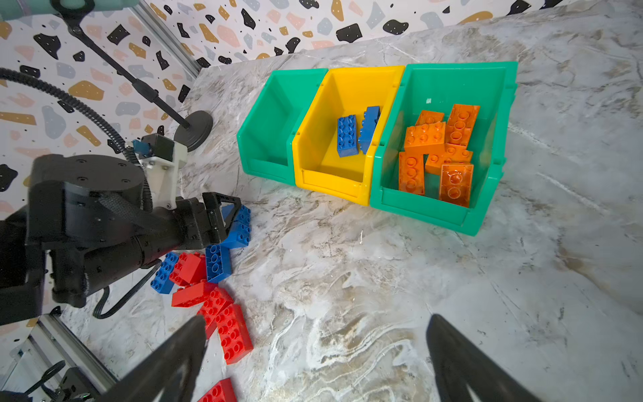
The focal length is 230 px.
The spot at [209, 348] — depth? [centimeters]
33.8

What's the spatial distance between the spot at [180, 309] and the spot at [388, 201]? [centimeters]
38.3

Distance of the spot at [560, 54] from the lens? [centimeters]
31.4

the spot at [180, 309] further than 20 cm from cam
Yes

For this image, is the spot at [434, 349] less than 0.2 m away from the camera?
Yes

